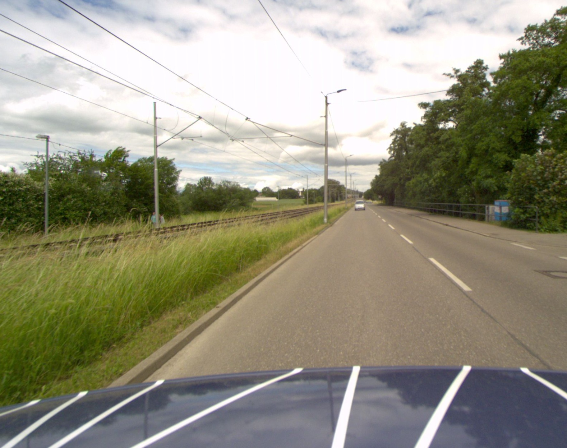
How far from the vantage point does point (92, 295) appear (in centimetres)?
433

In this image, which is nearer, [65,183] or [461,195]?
[461,195]

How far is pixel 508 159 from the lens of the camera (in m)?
17.7

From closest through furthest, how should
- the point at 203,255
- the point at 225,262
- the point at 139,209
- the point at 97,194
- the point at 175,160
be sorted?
the point at 203,255 < the point at 225,262 < the point at 97,194 < the point at 139,209 < the point at 175,160

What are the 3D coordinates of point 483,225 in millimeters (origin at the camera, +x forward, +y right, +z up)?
(17657, 12137, -139)

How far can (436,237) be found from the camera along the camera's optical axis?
1301cm

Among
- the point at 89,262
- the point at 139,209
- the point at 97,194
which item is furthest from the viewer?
the point at 139,209

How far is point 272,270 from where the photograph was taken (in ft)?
26.9

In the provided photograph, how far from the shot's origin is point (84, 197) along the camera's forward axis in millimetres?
28204

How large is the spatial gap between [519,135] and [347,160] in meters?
36.1

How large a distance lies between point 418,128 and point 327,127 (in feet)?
49.0

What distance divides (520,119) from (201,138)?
2082 cm

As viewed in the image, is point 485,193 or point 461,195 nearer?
point 485,193

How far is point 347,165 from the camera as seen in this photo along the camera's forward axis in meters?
52.9

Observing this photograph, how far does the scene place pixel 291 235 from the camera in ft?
40.6

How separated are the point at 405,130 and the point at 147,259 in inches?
2290

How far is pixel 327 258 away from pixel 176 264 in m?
4.81

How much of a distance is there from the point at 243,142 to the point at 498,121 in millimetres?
17432

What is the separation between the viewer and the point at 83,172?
96.8 ft

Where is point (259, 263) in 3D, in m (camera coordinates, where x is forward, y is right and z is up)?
(8.83, -0.47, -1.01)

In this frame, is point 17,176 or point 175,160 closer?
point 17,176

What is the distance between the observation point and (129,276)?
485 cm

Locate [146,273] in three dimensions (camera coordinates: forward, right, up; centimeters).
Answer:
(504, -174, -65)
